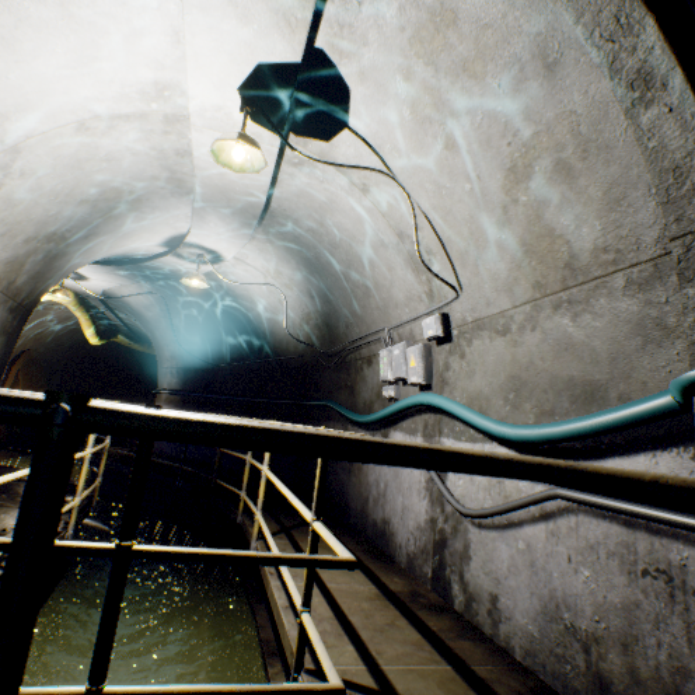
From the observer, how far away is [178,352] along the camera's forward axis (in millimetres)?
10647

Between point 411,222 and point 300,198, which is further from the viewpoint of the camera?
point 300,198

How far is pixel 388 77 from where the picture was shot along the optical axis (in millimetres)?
3066

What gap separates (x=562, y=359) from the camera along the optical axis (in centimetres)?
280

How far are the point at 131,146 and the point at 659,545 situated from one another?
5028 millimetres

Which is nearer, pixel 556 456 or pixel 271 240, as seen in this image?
pixel 556 456

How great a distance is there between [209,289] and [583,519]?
7.92m

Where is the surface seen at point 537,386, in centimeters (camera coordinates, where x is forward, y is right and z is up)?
(300, 124, -25)

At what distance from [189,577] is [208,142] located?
560 cm

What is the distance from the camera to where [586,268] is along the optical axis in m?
2.60

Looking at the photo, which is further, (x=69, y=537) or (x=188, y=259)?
(x=188, y=259)

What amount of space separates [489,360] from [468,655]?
1943 mm

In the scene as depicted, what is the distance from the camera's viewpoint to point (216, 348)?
9.97 meters

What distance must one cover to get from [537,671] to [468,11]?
377cm

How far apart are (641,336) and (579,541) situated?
117 centimetres

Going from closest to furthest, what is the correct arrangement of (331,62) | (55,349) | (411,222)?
(331,62) < (411,222) < (55,349)

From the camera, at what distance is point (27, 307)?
18.3 ft

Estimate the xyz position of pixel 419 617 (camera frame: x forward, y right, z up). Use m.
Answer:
(3.33, 0.51, -1.94)

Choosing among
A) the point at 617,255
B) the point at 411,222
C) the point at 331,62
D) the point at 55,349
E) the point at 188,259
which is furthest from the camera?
the point at 55,349

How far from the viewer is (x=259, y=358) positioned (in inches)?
364

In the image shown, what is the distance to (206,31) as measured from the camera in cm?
293

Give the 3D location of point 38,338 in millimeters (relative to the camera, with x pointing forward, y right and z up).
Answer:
(13816, -9729, 308)

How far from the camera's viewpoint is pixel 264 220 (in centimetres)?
594
